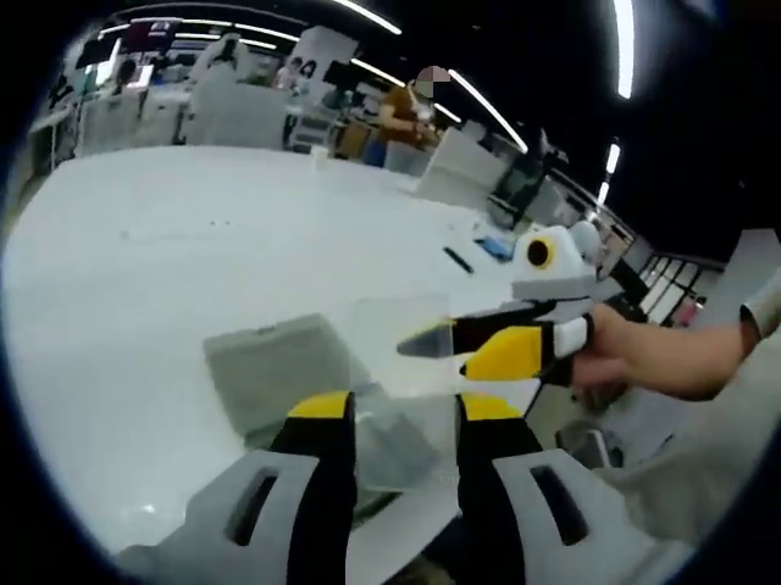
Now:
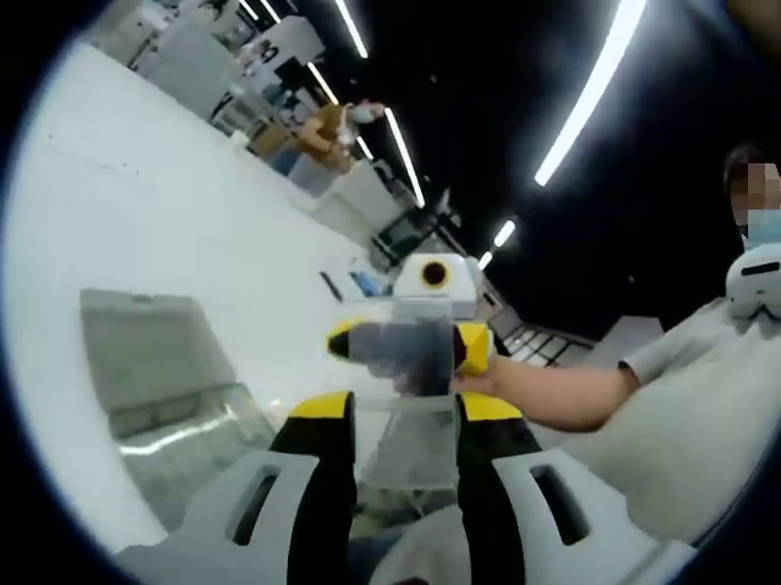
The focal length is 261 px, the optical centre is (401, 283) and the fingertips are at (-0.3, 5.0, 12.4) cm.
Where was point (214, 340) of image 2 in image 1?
[344, 347]
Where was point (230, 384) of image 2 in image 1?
[364, 385]
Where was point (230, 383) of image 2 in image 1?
[364, 384]
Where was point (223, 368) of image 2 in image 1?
[357, 371]
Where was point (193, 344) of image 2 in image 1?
[325, 355]
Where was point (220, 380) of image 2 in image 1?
[354, 384]
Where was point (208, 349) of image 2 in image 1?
[339, 356]
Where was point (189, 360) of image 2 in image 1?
[323, 370]
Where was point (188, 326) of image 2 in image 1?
[318, 340]
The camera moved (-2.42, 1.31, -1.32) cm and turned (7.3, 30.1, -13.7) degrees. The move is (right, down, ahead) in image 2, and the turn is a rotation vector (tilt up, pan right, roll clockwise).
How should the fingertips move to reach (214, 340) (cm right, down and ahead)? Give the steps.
Same point in image 1: (344, 347)
Lens distortion: too large to triangulate
Estimated depth ≈ 23.3 cm
Right of the camera ≈ -21.3 cm
Down from the camera ≈ 6.5 cm
From the fingertips = (right, down, depth) - fingertips = (-21.3, 6.5, 23.3) - (-0.3, 5.0, 12.4) = (-21.0, 1.5, 10.9) cm
Between the fingers? no
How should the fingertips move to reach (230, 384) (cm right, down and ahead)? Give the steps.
Same point in image 1: (364, 385)
Lens distortion: too large to triangulate
Estimated depth ≈ 20.6 cm
Right of the camera ≈ -17.4 cm
Down from the camera ≈ 10.3 cm
From the fingertips = (right, down, depth) - fingertips = (-17.4, 10.3, 20.6) - (-0.3, 5.0, 12.4) = (-17.1, 5.3, 8.2) cm
Between the fingers? no
